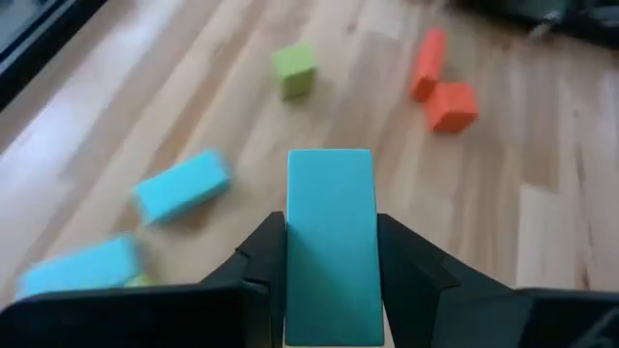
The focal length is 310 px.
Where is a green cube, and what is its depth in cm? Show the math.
Location: (293, 71)
Edges: (289, 47), (302, 95)
Apparent span = sqrt((302 - 289)^2 + (95 - 47)^2) = 50 px
True span ≈ 4.1 cm
Distance = focal length * true span / apparent span = 310 * 4.1 / 50 = 25.4 cm
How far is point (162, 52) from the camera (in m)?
0.28
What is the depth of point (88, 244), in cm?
20.9
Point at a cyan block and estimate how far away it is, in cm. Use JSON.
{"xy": [330, 241], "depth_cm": 9.3}
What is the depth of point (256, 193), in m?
0.23
